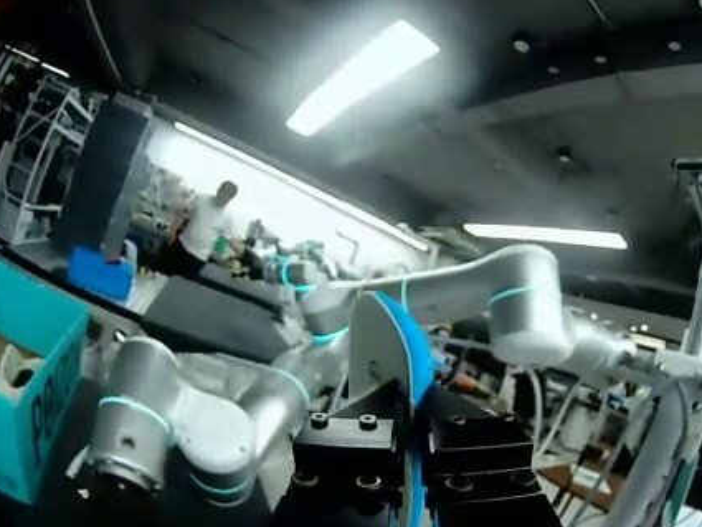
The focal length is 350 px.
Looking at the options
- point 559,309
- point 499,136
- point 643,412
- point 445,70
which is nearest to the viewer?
point 559,309

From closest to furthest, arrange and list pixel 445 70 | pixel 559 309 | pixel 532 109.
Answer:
pixel 559 309 → pixel 532 109 → pixel 445 70

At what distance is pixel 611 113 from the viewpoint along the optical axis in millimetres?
1828

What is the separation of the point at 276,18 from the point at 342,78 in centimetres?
101.4

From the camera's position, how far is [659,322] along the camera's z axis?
3.441 metres

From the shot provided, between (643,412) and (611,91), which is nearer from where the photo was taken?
(643,412)

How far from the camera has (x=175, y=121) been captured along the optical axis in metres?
4.110

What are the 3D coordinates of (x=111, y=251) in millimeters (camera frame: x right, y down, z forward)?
(-1243, -54, 1487)

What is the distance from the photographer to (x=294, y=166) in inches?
182.36

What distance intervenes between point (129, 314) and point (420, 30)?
6.071ft

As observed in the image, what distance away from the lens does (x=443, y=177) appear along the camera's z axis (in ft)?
13.254

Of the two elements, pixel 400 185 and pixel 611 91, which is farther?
pixel 400 185

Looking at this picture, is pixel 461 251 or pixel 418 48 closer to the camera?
pixel 418 48

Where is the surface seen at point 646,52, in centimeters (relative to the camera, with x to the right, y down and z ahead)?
(153.3, -117.9, 111.0)

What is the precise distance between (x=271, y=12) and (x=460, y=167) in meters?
2.546

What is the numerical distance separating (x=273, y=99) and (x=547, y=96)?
9.513ft

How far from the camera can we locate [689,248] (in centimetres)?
261.2

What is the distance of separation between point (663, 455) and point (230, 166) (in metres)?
4.928

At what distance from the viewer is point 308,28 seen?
2.358 m

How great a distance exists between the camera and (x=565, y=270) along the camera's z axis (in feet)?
14.658

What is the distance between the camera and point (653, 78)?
1.164m

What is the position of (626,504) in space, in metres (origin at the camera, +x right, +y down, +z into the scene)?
(0.601, 0.577, 0.468)

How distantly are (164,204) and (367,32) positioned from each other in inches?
126.33
